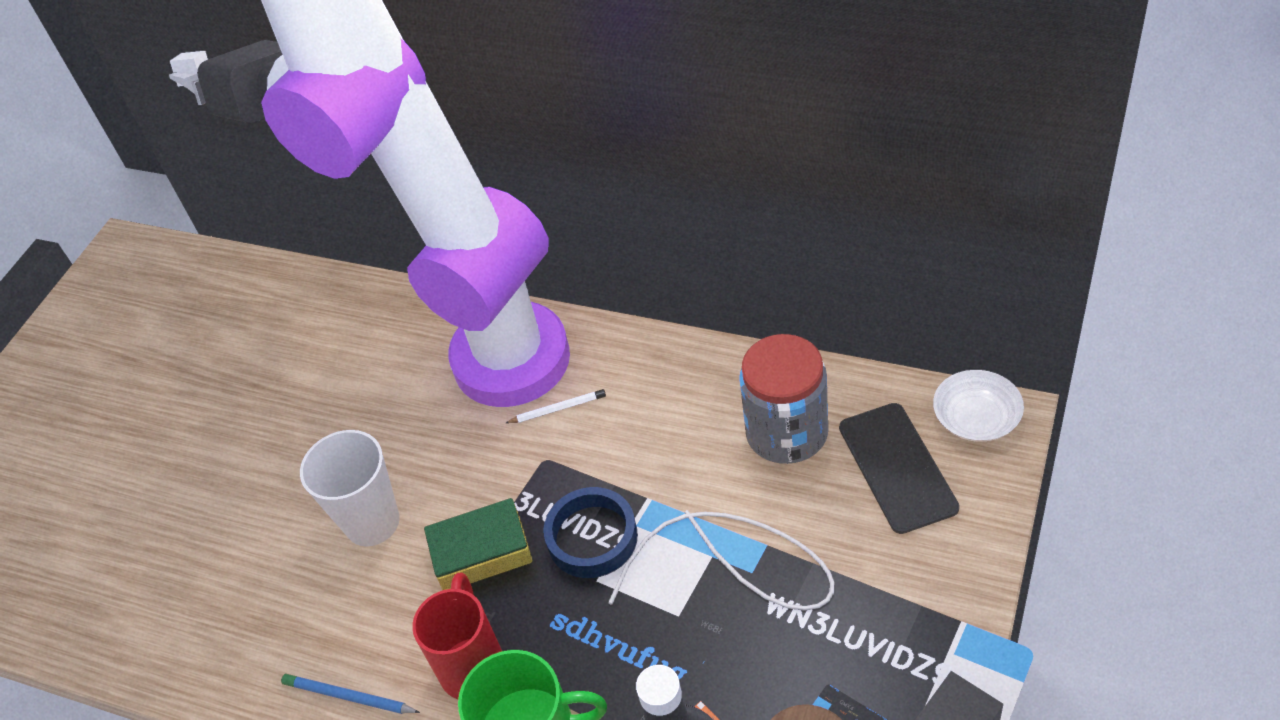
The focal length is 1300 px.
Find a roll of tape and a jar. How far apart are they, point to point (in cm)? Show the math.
Roll of tape: pixel (580, 503), depth: about 135.8 cm
Jar: pixel (784, 398), depth: about 128.2 cm
Difference across the image: about 23.2 cm
Depth difference = 135.8 - 128.2 = 7.6 cm
Straight-line distance = sqrt(difference across the image^2 + depth difference^2) = sqrt(23.2^2 + 7.6^2) = 24.4 cm
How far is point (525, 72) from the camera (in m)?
1.464
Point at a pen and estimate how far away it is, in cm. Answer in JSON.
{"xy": [347, 694], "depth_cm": 125.5}
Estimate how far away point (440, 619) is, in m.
1.238
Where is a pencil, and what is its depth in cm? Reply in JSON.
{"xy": [558, 406], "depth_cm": 144.7}
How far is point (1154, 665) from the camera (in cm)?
209.1
